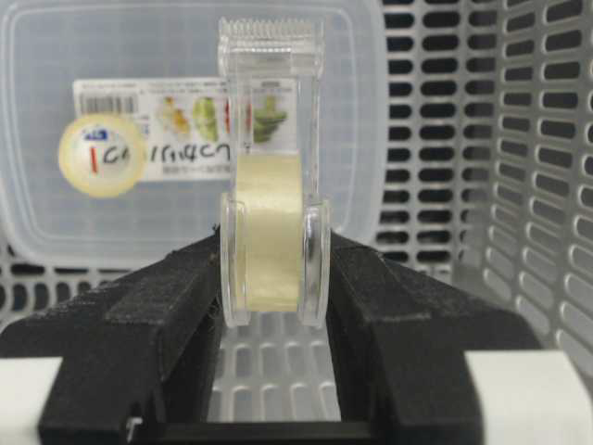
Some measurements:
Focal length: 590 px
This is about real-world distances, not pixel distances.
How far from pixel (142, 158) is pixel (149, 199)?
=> About 27 millimeters
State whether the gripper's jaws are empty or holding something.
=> Holding something
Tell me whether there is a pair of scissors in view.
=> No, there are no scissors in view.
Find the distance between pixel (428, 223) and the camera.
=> About 415 millimeters
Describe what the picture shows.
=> A black gripper holds a clear plastic tape dispenser with yellowish tape above a grey perforated basket containing a translucent plastic container with a label on it.
